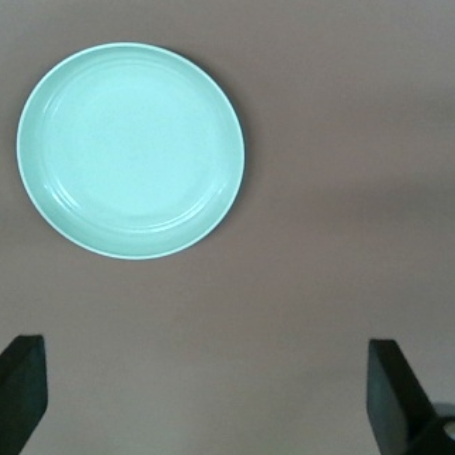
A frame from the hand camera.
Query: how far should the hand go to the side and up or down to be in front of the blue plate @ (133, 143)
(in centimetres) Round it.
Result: Just 9 cm to the left and 3 cm up.
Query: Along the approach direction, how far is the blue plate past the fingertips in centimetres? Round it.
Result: It's 34 cm.
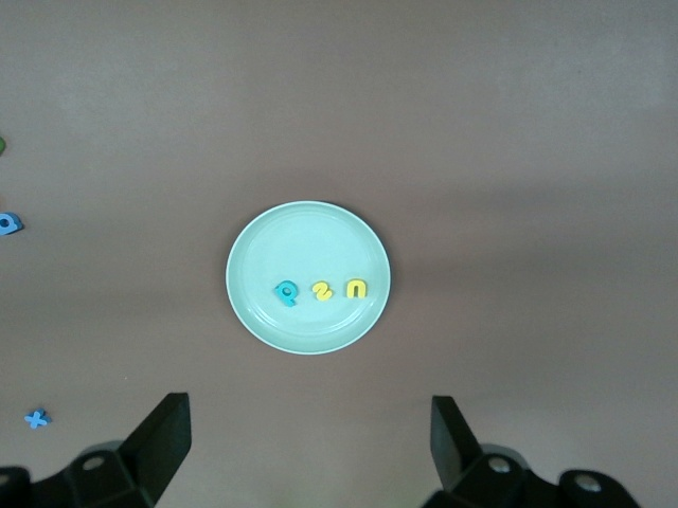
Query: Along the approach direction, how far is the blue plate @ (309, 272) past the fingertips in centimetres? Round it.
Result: It's 35 cm.
